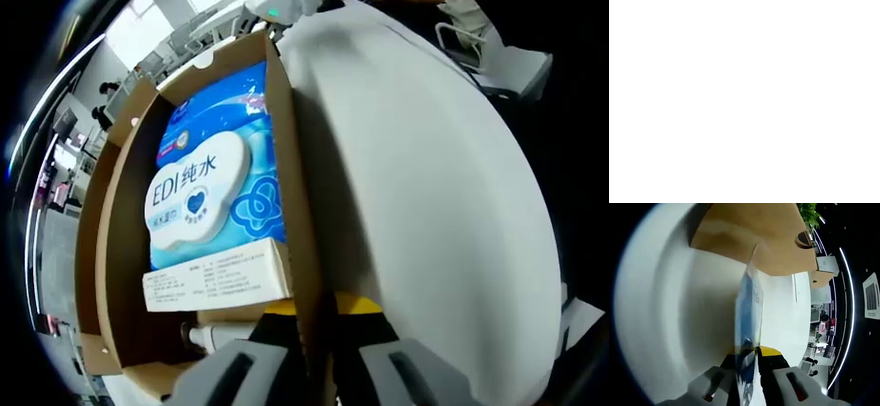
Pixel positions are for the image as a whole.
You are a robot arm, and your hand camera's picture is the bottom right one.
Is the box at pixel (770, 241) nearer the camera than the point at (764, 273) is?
Yep

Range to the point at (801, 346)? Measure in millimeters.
441 mm, roughly.

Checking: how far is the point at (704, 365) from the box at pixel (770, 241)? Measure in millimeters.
Roughly 150 mm.

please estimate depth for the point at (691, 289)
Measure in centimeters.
Its depth is about 7.3 cm.

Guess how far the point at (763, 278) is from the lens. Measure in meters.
It's about 0.158 m away.

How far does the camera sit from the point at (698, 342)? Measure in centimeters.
Approximately 7.6 cm.

